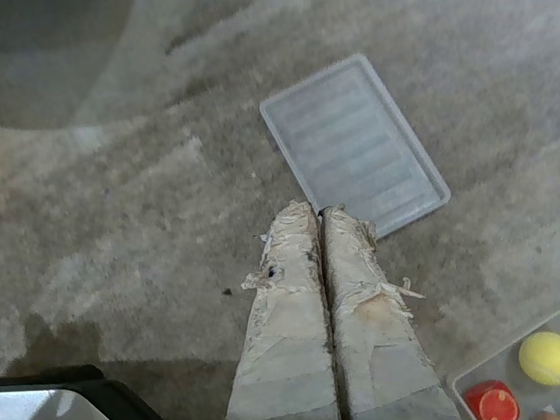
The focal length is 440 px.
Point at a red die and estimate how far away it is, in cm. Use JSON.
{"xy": [490, 398], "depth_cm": 52.8}
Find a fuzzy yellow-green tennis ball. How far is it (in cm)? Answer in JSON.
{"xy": [547, 351], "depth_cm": 52.9}
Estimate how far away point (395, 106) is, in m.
0.660
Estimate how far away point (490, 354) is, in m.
0.583
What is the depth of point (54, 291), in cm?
67.3
